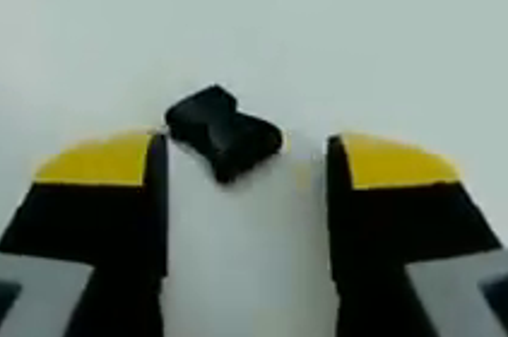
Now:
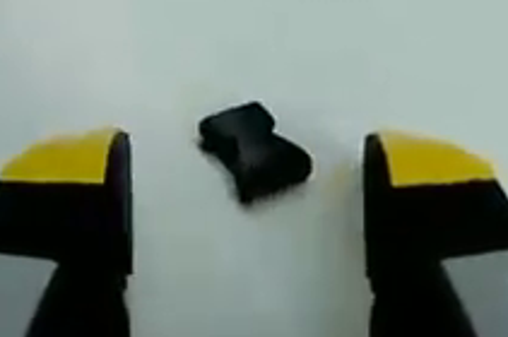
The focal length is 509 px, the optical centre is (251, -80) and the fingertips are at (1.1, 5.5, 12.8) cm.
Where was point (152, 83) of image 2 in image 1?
[98, 82]
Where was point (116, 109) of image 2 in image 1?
[76, 115]
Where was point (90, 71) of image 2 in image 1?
[39, 80]
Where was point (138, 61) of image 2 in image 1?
[85, 63]
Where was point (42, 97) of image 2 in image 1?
out of view
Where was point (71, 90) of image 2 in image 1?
[24, 102]
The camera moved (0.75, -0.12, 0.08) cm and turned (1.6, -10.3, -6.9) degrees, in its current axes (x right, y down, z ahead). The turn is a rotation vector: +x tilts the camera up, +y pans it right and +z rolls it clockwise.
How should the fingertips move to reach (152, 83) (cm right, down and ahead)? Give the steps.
Same point in image 1: (98, 82)
Lens distortion: too large to triangulate
Estimated depth: about 15.6 cm
Right of the camera: about -3.2 cm
Down from the camera: about 5.2 cm
Offset = (right, down, depth) - fingertips = (-3.2, 5.2, 15.6) - (1.1, 5.5, 12.8) = (-4.3, -0.3, 2.8) cm
Between the fingers? no
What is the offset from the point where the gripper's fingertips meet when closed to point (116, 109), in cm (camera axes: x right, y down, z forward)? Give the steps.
Same point in image 1: (76, 115)
Lens distortion: too large to triangulate
Estimated depth: about 14.3 cm
Right of the camera: about -4.1 cm
Down from the camera: about 5.7 cm
Offset = (right, down, depth) - fingertips = (-4.1, 5.7, 14.3) - (1.1, 5.5, 12.8) = (-5.2, 0.2, 1.5) cm
Between the fingers? no
